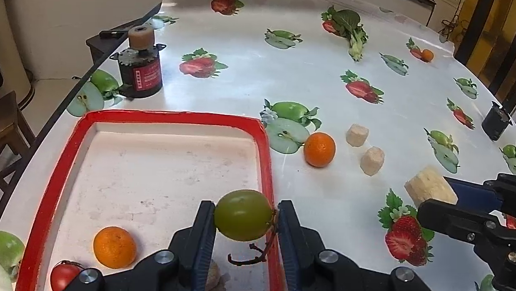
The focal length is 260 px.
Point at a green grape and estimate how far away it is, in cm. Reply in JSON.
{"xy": [243, 214], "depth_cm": 11.2}
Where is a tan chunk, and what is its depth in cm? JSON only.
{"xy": [428, 184], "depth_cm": 12.8}
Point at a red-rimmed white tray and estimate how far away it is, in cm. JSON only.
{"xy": [134, 170], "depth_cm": 24.4}
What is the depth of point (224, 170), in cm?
25.8
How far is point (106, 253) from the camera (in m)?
0.16
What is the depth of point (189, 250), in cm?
8.5
